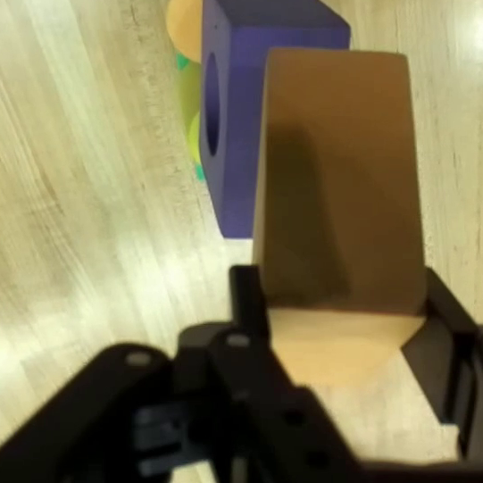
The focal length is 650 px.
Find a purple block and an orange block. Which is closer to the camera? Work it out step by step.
Purple block: pixel (262, 15), depth: about 20.1 cm
Orange block: pixel (337, 227), depth: about 15.7 cm
Depths: 15.7 < 20.1
Answer: orange block
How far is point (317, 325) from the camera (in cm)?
15.5
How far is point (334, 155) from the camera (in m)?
0.16
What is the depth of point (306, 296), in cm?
15.1
